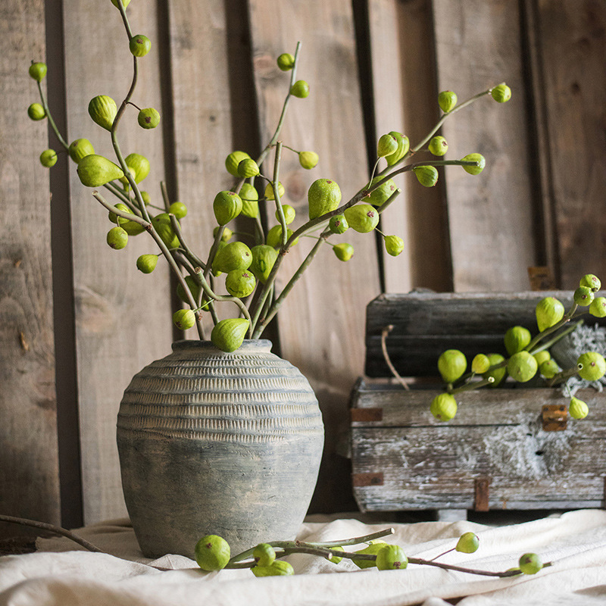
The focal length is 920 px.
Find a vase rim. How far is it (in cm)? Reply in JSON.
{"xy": [210, 345], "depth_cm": 101.8}
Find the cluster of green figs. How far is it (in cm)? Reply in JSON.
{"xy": [334, 553], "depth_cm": 84.1}
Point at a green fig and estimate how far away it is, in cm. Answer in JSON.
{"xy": [98, 170], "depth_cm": 94.1}
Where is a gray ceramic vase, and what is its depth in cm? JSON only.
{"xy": [217, 448], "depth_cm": 95.1}
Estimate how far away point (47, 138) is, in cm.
133.0
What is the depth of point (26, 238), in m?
1.30
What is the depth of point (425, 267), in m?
1.50
